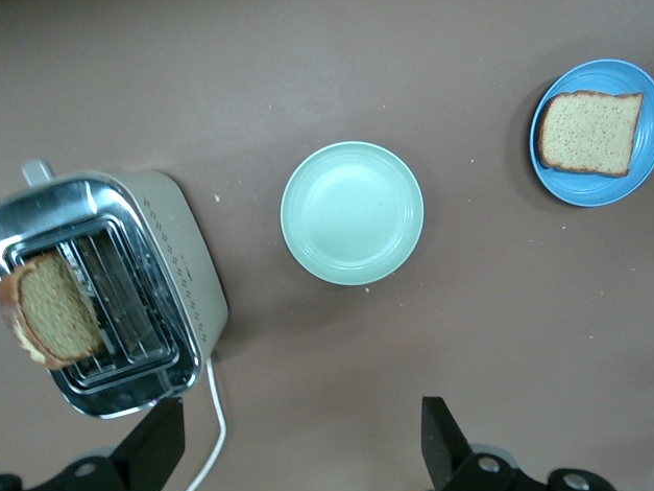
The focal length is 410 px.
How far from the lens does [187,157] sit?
555mm

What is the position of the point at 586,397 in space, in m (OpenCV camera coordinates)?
(0.436, 0.255, 0.664)

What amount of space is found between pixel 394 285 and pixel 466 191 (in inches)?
6.82

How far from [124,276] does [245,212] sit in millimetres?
205

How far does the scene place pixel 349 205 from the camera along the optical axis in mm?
575

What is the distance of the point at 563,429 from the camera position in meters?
0.674

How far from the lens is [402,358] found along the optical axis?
0.631 m

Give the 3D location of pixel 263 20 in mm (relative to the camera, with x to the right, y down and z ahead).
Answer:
(-83, -293, 528)

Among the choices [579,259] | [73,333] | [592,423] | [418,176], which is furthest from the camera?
[592,423]

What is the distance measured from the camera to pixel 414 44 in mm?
545

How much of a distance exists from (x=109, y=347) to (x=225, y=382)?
0.244 m

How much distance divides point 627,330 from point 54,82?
36.25 inches

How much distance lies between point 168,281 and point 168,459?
0.294 meters

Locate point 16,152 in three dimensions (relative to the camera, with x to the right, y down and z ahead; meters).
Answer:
(-0.415, -0.124, 0.540)

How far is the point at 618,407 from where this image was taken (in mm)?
671

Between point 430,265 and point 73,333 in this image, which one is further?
point 430,265

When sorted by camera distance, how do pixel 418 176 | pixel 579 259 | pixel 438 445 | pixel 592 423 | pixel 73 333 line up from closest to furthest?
pixel 438 445 < pixel 73 333 < pixel 418 176 < pixel 579 259 < pixel 592 423

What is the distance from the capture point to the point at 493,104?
1.857 feet

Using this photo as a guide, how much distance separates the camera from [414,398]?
2.118 ft

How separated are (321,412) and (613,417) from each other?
1.639 feet

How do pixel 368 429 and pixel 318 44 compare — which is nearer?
pixel 318 44

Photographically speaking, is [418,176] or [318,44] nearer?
[318,44]

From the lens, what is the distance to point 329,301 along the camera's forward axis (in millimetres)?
606
